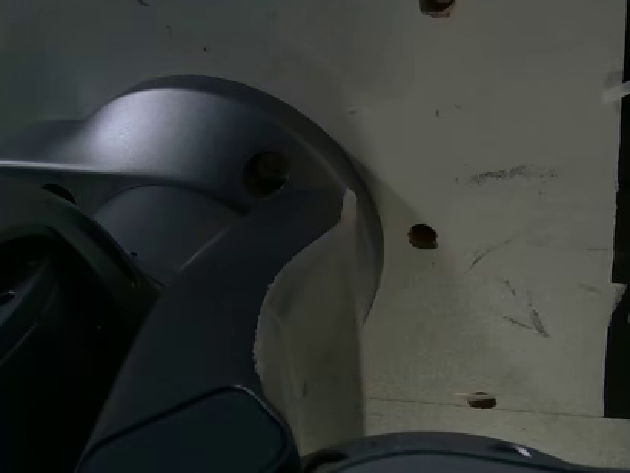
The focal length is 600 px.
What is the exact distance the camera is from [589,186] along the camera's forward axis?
0.156m

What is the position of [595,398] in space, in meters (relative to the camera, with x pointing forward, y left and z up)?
(0.197, -0.095, -0.055)

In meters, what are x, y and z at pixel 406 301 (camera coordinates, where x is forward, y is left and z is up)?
(0.198, -0.030, -0.022)

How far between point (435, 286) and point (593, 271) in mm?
48

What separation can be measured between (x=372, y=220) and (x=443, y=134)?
3.5 cm

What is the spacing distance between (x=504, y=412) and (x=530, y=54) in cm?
13.0

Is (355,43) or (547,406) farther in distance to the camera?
(547,406)

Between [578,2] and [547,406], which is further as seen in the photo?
[547,406]

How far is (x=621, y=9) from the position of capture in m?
0.132

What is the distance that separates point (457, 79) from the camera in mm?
152

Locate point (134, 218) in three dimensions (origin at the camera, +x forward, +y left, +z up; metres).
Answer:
(0.163, 0.048, 0.005)

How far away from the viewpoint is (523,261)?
0.577 feet

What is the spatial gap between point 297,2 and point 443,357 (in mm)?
125

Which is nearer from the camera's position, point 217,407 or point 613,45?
point 217,407

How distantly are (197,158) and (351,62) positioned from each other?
0.050m

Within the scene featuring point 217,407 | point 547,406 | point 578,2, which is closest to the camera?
point 217,407

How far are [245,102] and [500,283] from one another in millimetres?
94

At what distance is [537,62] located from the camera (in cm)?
14.3

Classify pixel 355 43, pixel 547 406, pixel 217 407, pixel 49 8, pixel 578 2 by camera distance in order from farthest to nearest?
pixel 547 406 > pixel 49 8 > pixel 355 43 > pixel 578 2 > pixel 217 407

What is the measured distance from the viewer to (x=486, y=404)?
214mm

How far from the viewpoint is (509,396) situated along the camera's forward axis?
208 millimetres

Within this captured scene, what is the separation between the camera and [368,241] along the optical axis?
18.4 centimetres

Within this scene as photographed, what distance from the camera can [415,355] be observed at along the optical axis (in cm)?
21.0
